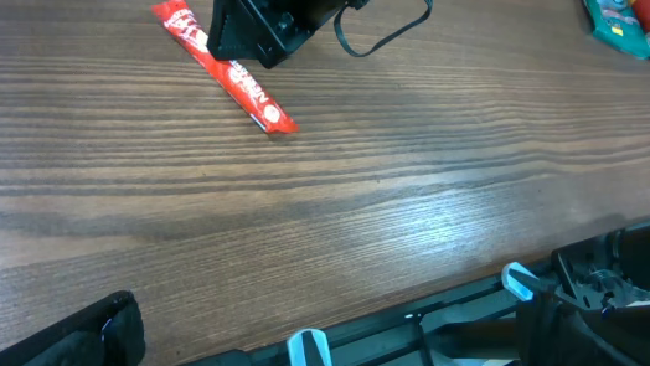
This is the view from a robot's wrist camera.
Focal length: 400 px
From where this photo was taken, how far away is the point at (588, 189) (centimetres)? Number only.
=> 47.2
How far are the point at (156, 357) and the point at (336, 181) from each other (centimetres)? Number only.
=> 18.4
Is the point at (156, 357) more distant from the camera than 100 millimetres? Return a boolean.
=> True
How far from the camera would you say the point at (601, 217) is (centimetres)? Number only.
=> 46.1
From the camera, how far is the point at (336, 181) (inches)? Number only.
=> 13.7
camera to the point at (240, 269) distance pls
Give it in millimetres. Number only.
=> 293
